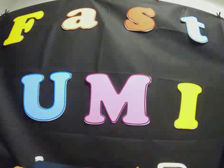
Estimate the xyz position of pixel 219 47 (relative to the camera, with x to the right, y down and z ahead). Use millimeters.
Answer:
(754, -370, 927)

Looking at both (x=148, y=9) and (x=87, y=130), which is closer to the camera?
(x=87, y=130)

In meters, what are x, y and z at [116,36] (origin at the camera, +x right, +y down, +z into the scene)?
(0.017, -0.340, 0.925)

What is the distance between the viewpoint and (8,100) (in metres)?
0.851

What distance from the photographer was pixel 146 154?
2.513 ft

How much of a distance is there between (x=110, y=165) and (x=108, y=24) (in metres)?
0.985

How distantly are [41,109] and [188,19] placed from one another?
121.3cm

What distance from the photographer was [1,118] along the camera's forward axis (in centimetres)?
82.1

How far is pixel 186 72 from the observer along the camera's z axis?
877 millimetres

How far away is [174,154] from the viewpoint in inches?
30.02

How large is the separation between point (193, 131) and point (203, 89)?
30.9 cm

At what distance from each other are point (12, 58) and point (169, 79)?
3.453 feet

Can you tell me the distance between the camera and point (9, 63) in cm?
90.9

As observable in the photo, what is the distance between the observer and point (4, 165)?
0.731 metres

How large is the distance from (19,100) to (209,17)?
154.3 centimetres

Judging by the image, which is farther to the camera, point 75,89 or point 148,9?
point 148,9

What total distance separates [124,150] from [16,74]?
34.60 inches

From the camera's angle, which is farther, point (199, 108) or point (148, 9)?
point (148, 9)

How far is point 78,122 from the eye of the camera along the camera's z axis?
0.813 metres

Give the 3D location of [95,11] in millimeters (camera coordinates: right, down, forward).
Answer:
(-129, -600, 979)

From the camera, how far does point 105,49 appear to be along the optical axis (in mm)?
906
